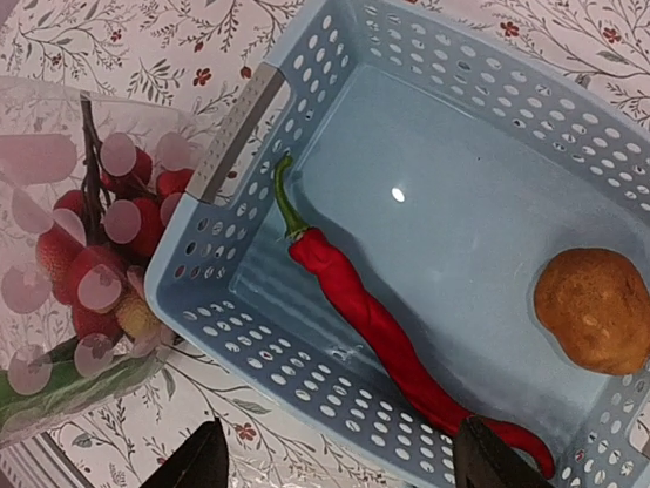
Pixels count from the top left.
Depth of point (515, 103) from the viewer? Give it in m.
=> About 0.205 m
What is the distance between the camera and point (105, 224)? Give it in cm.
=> About 20.5 cm
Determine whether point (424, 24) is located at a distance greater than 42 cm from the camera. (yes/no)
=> No
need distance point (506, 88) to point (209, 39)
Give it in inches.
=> About 9.3 in
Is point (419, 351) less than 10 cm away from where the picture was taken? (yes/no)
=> No
